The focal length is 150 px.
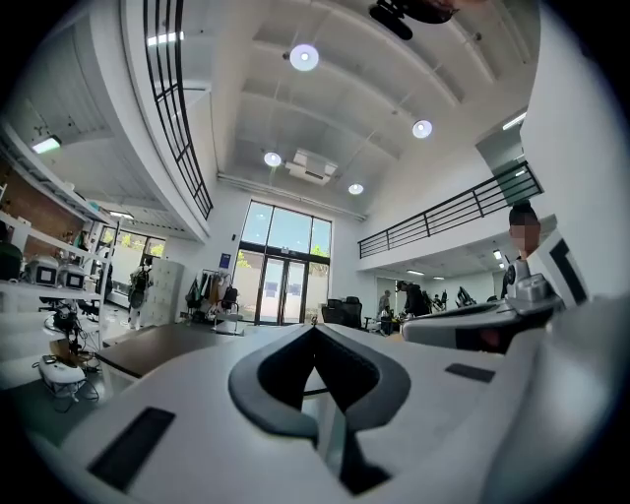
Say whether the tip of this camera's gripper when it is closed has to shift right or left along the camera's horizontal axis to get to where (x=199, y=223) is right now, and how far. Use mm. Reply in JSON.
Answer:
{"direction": "left", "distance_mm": 3097}

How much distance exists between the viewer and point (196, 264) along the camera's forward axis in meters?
3.955

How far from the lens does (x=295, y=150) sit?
15.910 ft

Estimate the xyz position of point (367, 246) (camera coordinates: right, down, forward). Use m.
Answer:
(2.356, -0.232, 6.283)

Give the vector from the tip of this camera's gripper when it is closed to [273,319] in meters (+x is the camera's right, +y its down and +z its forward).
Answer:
(-1.471, 2.381, 4.856)

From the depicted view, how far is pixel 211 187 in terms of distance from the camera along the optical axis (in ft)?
13.913

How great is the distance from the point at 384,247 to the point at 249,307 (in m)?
5.421

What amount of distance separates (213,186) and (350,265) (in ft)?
20.495

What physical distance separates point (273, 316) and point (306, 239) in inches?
130.26

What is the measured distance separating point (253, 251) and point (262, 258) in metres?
0.408

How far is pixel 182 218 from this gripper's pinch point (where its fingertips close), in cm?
377.2

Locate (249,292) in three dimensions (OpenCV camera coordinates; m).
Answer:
(-2.235, 1.428, 4.825)

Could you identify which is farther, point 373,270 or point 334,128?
point 373,270

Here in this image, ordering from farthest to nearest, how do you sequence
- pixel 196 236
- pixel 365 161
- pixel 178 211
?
pixel 365 161 > pixel 196 236 > pixel 178 211

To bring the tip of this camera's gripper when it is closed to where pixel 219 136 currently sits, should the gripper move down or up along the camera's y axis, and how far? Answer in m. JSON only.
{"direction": "up", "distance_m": 3.448}

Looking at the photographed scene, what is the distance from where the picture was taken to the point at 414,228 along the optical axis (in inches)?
166.83

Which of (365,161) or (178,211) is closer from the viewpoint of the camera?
(178,211)

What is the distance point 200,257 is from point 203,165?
2.770 meters

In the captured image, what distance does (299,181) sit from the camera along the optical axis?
601.9 centimetres

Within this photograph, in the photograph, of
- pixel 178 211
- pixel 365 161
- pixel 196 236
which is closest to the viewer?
pixel 178 211

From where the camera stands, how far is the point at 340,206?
261.05 inches

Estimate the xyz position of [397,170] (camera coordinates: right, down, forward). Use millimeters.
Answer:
(3354, -3274, 5089)

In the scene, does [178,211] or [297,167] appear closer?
[178,211]

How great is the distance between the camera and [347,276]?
20.431 feet

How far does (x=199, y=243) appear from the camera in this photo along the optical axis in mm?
4124

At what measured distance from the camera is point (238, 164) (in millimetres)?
5151

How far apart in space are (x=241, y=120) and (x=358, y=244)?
6.770 metres
